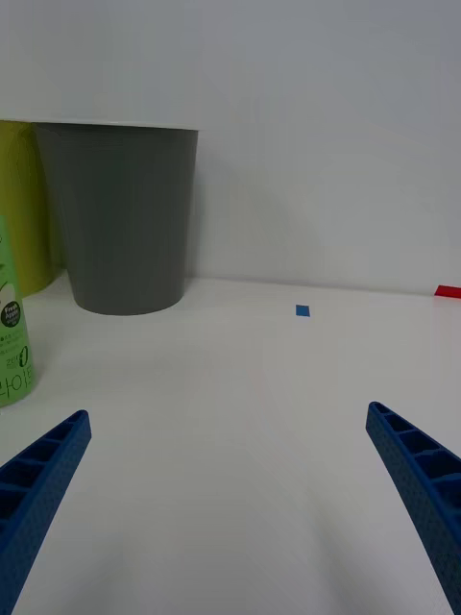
Q: how wide the gray bin located at (x=120, y=216) is?
A: 16.9 cm
